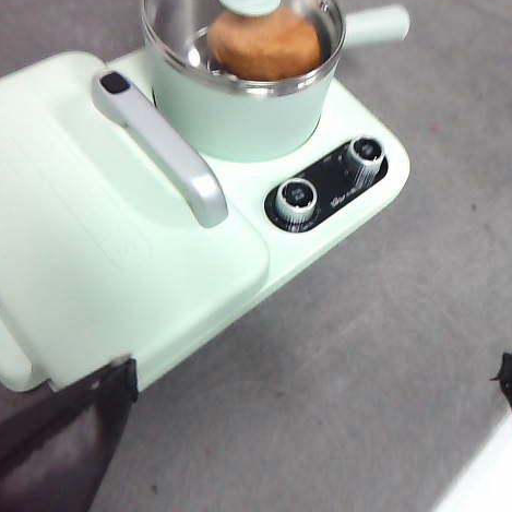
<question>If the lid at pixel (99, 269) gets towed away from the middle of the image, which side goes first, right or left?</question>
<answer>left</answer>
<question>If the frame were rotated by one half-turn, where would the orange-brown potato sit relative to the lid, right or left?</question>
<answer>left</answer>
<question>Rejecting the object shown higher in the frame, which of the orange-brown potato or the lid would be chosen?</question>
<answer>the lid</answer>
